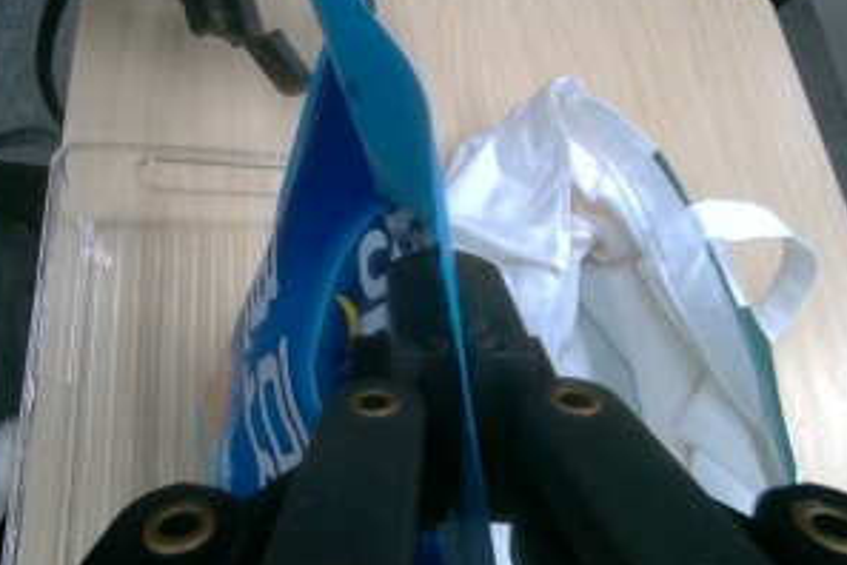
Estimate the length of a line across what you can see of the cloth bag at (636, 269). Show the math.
Actual size ~ 21.6 cm
Edges: (474, 140), (775, 380)
Size in the image = sqrt((775 - 474)**2 + (380 - 140)**2) = 385 px
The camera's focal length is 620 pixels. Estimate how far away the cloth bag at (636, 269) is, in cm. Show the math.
Distance from the camera = focal length * actual size / size in the image = 620 * 21.6 / 385 = 34.8 cm
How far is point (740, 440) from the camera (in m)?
0.332
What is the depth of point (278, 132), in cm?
40.5
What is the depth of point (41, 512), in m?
0.299
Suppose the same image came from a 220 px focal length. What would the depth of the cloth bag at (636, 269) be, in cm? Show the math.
Distance from the camera = focal length * actual size / size in the image = 220 * 21.6 / 385 = 12.3 cm
